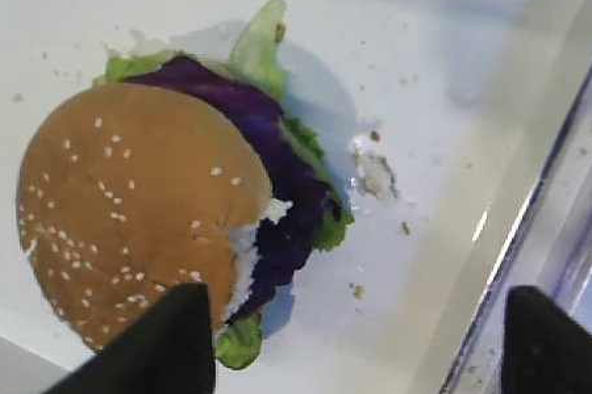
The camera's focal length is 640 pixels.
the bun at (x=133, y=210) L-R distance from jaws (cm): 6.3 left
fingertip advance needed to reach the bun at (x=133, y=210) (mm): 65
